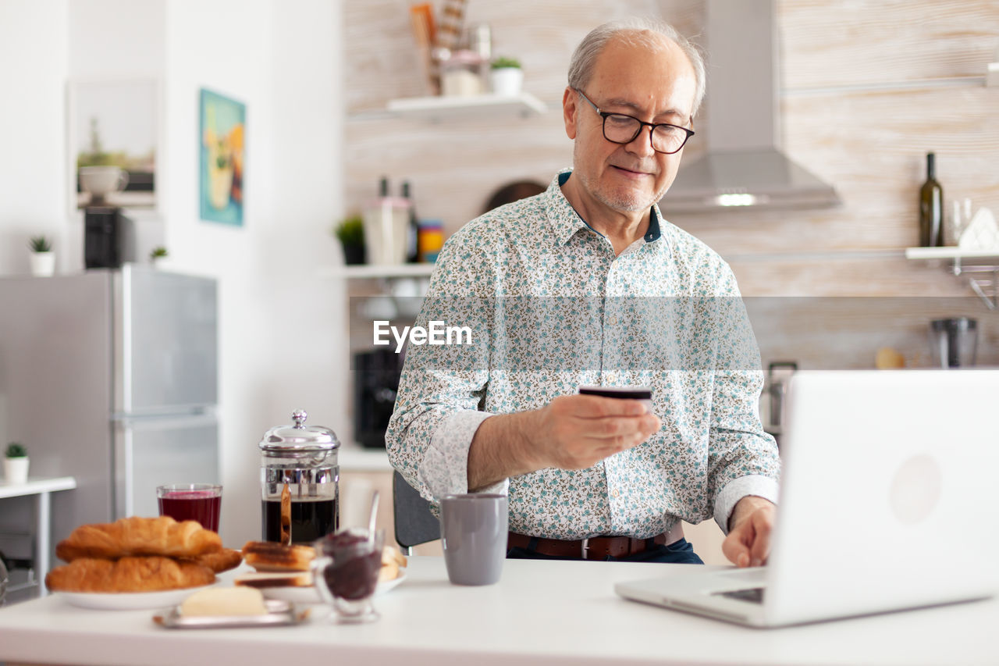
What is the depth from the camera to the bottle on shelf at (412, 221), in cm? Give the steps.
Edge pixels: (407, 180), (414, 263)
Physical size across the view ≈ 32.3 cm
Apparent size = √((414 − 407)² + (263 − 180)²) = 83 px
Focal length ≈ 990 px
Depth = focal length × physical size / apparent size = 990 × 32.3 / 83 = 385.3 cm
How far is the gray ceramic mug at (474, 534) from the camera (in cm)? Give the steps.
Edge pixels: (474, 493), (474, 585)
Physical size across the view ≈ 10.3 cm
Apparent size = 585 − 493 = 92 px
Depth = focal length × physical size / apparent size = 990 × 10.3 / 92 = 110.8 cm
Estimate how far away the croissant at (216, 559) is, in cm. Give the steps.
Edge pixels: (200, 563), (239, 550)
Physical size across the view ≈ 4.5 cm
Apparent size = √((239 − 200)² + (563 − 550)²) = 41 px
Depth = focal length × physical size / apparent size = 990 × 4.5 / 41 = 108.7 cm
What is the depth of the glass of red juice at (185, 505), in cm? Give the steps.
Edge pixels: (158, 508), (220, 508)
Physical size across the view ≈ 8.0 cm
Apparent size = 220 − 158 = 62 px
Depth = focal length × physical size / apparent size = 990 × 8.0 / 62 = 127.7 cm
